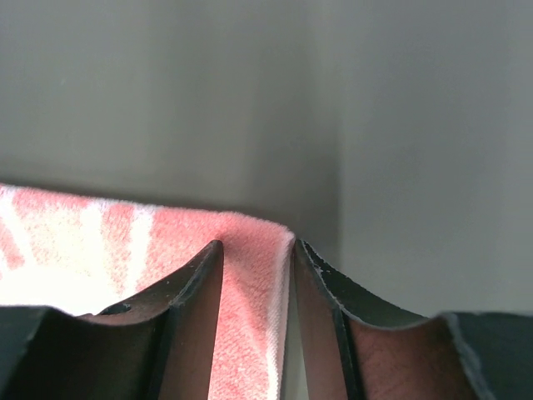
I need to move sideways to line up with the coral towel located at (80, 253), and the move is 9.2cm to the left.
